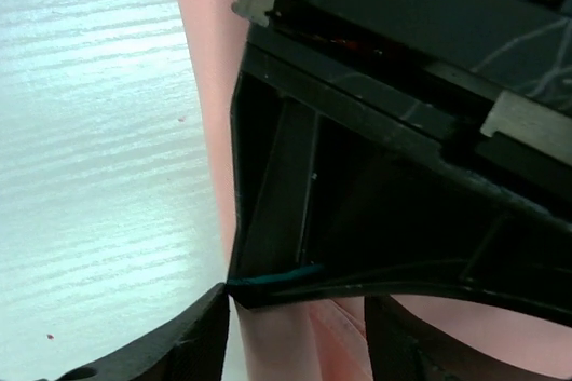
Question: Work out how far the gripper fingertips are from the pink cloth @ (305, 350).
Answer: 26 mm

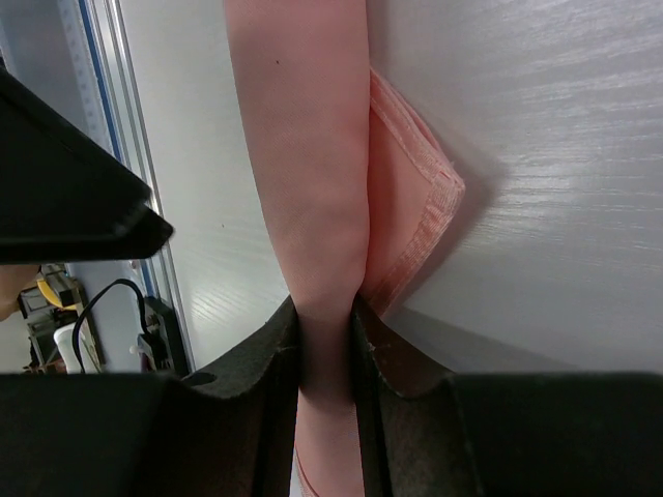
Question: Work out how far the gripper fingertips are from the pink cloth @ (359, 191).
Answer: 50 mm

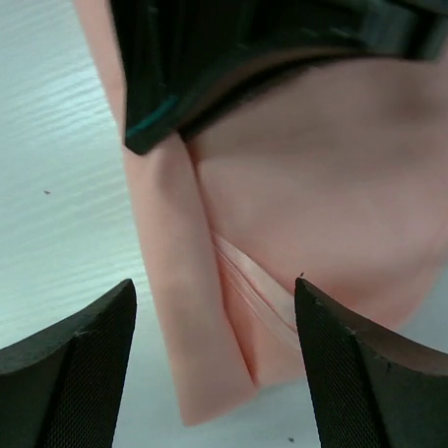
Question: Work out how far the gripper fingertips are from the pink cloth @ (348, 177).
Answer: 91 mm

